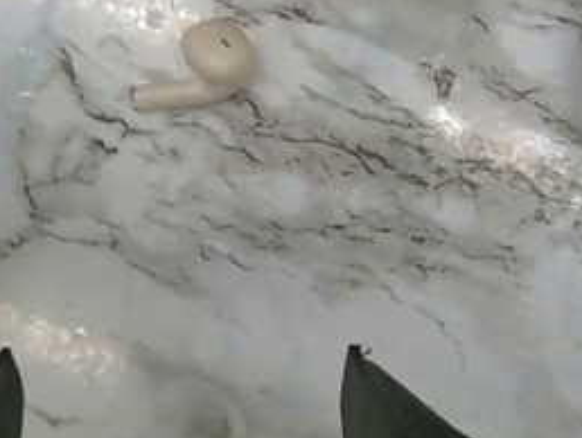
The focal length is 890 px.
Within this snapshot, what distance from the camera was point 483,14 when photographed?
217 millimetres

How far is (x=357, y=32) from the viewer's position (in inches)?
8.56

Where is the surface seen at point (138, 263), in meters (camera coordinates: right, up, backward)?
(-0.039, -0.011, -0.222)

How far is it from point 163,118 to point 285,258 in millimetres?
46

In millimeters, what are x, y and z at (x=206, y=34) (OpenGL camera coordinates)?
(-21, 44, -215)

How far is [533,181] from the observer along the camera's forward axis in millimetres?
220

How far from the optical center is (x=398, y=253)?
0.727 feet

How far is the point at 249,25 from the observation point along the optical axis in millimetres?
218

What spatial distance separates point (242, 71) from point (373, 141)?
3.6 cm

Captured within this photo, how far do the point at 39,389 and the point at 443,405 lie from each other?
104 mm

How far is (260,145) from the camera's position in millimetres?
219

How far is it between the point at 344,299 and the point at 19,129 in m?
0.09

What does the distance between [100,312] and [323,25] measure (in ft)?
0.29

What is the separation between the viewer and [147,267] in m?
0.22

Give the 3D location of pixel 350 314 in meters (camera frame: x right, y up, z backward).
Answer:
(0.015, -0.024, -0.223)

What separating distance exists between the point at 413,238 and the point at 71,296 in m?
0.09

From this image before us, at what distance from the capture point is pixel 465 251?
22.2cm

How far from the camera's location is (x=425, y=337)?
0.22m
